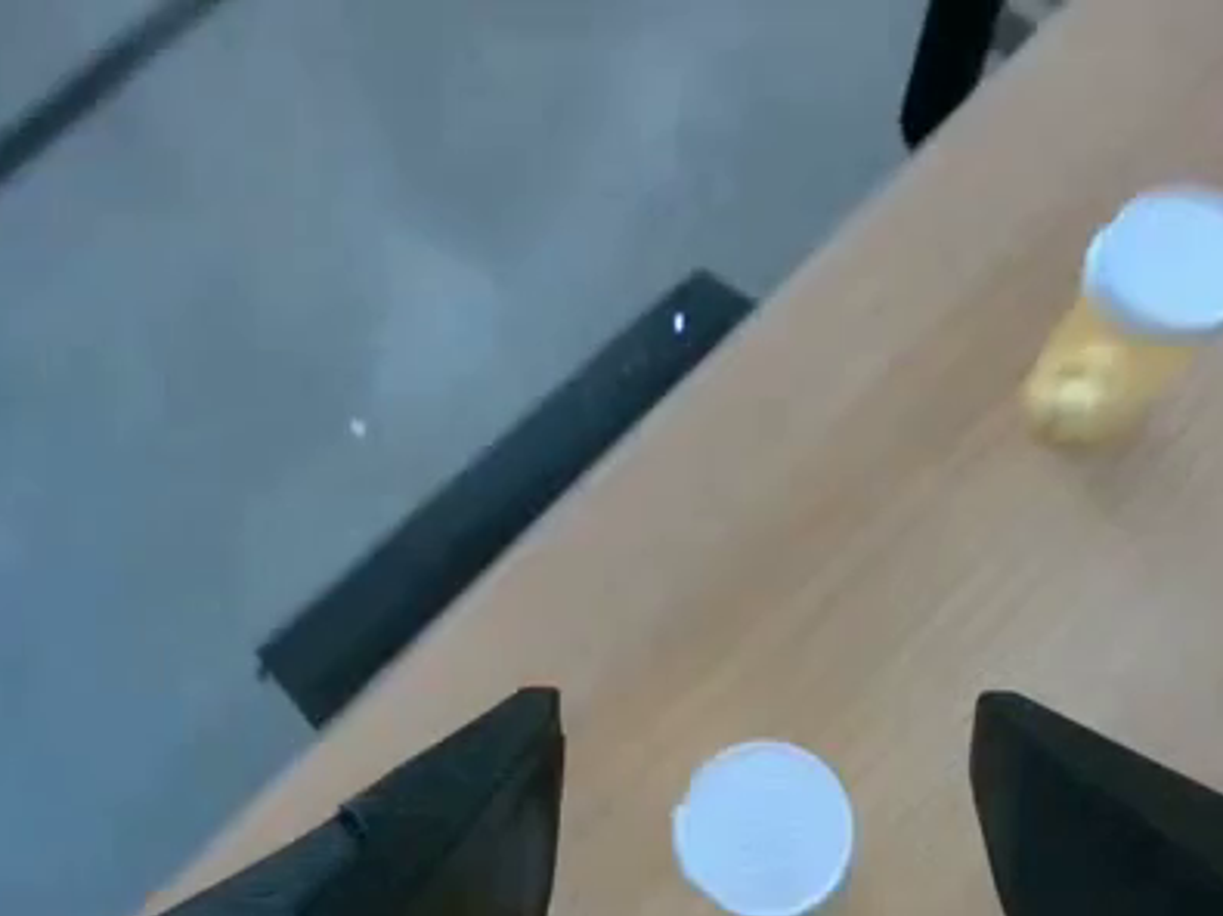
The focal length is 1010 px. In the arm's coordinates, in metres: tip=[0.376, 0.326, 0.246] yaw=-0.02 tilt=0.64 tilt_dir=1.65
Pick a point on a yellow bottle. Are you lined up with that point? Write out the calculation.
Yellow bottle: at (1175, 261)
Going straight down, the gripper lands at: (787, 774)
Error right in the image: about 0.068 m
Error up in the image: about 0.084 m
Image right, in the arm's axes = (cos(yaw), sin(yaw)) = (cos(-0.02), sin(-0.02)) = (1.000, -0.020)
Image up, in the arm's axes = (-sin(yaw), cos(yaw)) = (0.020, 1.000)
Move = error right * image right + error up * image up = 0.068 * (1.000, -0.020) + 0.084 * (0.020, 1.000) = (0.070, 0.083) m
Target = tip + move = (0.376, 0.326) + (0.070, 0.083) = (0.446, 0.409) m
Distance to move = sqrt(0.070^2 + 0.083^2) = 0.109 m
Lined up (within 0.02 m)? 0.109 >= 0.02, so no
